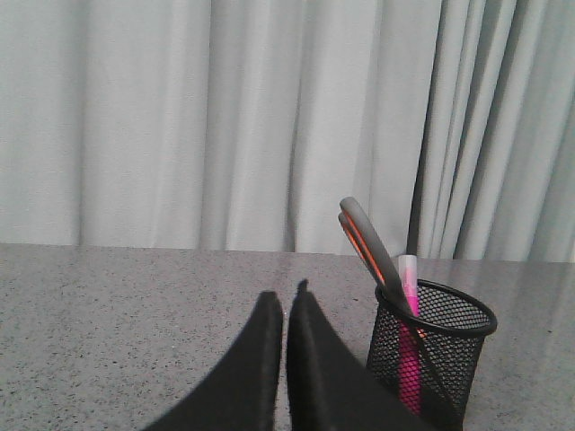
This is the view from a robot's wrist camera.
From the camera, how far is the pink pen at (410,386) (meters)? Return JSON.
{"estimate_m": 0.317}
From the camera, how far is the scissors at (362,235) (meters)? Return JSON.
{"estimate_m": 0.309}
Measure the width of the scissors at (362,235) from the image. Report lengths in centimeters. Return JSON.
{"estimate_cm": 1.9}
